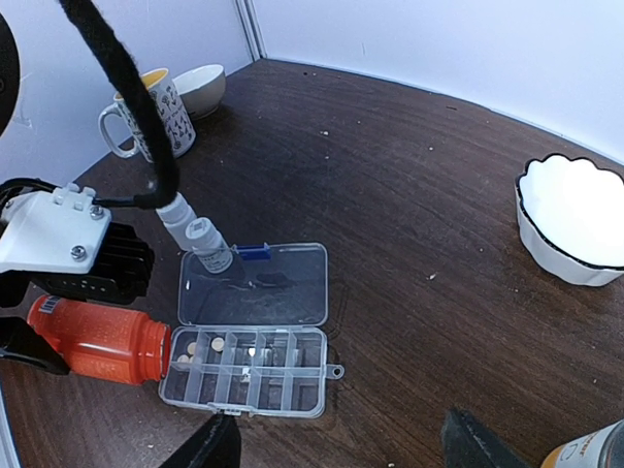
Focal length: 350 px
Operator: If the gripper must move toward the orange bottle at (108, 343), should it shift right or left in this view?
Robot: Left.
Operator: If this picture were projected onto a translucent screen, which side would the white scalloped bowl at (588, 231) be on for someone watching from behind it: right or left?
Robot: Left.
Operator: If you pull the orange bottle at (108, 343) toward the centre of the photo, on which side of it are you, left or right?
Robot: Right.
